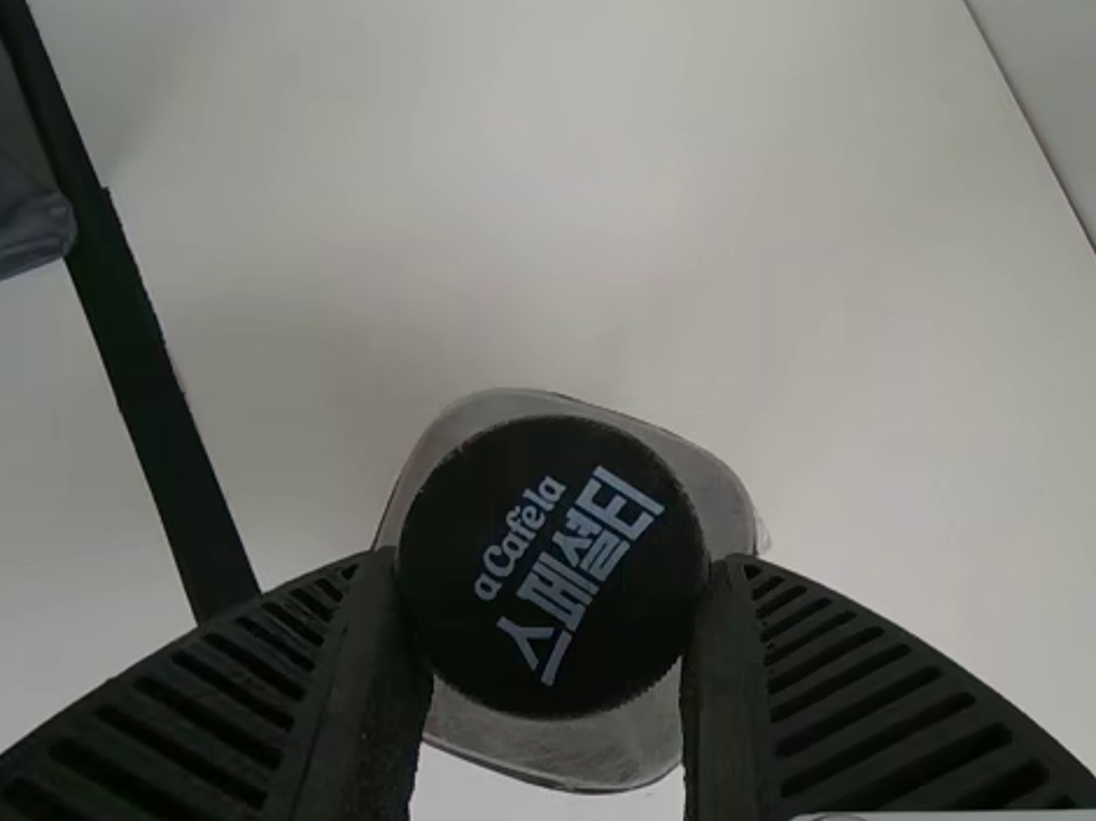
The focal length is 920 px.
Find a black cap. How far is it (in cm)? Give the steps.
Position in the image: (551, 549)
Edges: (409, 615), (697, 519)
Span in pixels = sqrt((697 - 409)**2 + (615 - 519)**2) = 304 px
Real span ~ 3.7 cm
Distance from the camera = focal length * real span / span in pixels = 920 * 3.7 / 304 = 11.2 cm
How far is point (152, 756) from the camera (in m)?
0.080
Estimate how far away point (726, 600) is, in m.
0.108
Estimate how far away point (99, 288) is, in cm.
28.0
